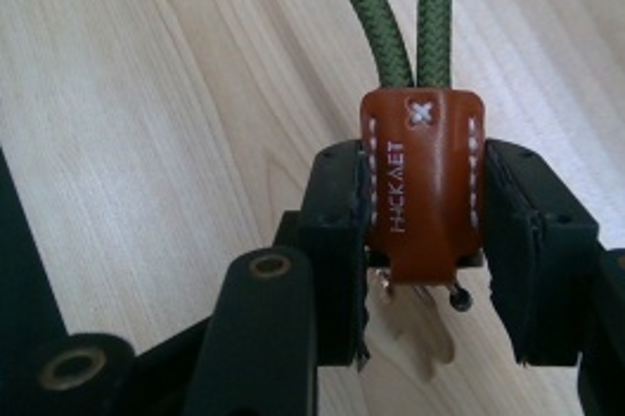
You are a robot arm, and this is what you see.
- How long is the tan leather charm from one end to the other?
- around 3.2 cm
